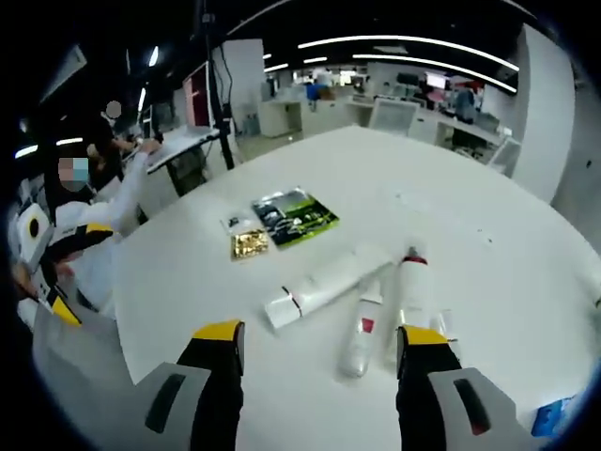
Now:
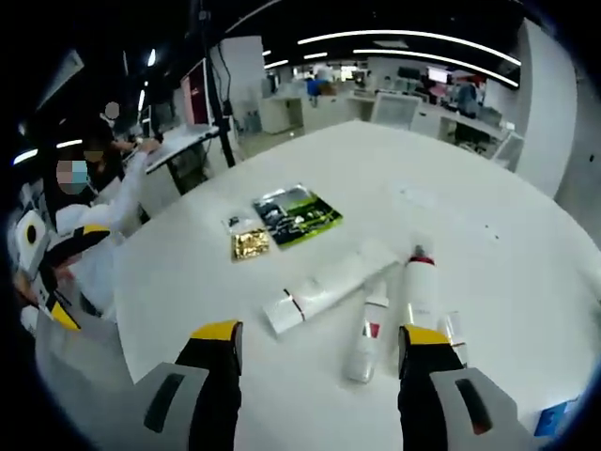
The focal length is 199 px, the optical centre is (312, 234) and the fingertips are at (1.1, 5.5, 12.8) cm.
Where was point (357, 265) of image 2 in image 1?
[352, 264]
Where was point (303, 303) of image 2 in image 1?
[301, 301]
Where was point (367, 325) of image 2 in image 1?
[361, 320]
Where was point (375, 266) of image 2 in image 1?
[370, 266]
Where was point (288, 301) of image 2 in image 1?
[288, 299]
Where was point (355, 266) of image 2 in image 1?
[350, 265]
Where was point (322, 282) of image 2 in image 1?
[319, 280]
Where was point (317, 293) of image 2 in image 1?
[315, 291]
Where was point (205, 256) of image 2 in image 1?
[204, 255]
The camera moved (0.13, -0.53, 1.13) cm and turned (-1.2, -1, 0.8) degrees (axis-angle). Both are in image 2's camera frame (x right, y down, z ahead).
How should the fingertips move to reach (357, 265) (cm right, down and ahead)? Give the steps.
In image 1: (352, 264)
Lens distortion: small
With the camera's turn undone = (352, 264) rotated by (1.2, 1, -0.8) degrees = (356, 259)
Disparity in y = 259 - 265 = -6 px, too small to triangulate
Estimated depth ≈ 24.5 cm
Right of the camera = (x - centre x) × depth / focal length = (357 - 312) × 24.5 / 199 = 5.5 cm
Down from the camera = (y - centre y) × depth / focal length = (265 - 234) × 24.5 / 199 = 3.8 cm
From the fingertips = (right, down, depth) - fingertips = (5.5, 3.8, 24.5) - (1.1, 5.5, 12.8) = (4.4, -1.7, 11.7) cm
Would the fingertips close on that exact spot? no
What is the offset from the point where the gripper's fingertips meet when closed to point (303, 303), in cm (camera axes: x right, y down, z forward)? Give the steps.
In image 1: (301, 301)
Lens distortion: small
With the camera's turn undone = (301, 301) rotated by (1.2, 1, -0.8) degrees = (305, 296)
Disparity in y = 296 - 303 = -7 px, too small to triangulate
Estimated depth ≈ 20.2 cm
Right of the camera ≈ -0.9 cm
Down from the camera ≈ 7.3 cm
From the fingertips = (right, down, depth) - fingertips = (-0.9, 7.3, 20.2) - (1.1, 5.5, 12.8) = (-2.0, 1.8, 7.4) cm
Would the fingertips close on that exact spot? no
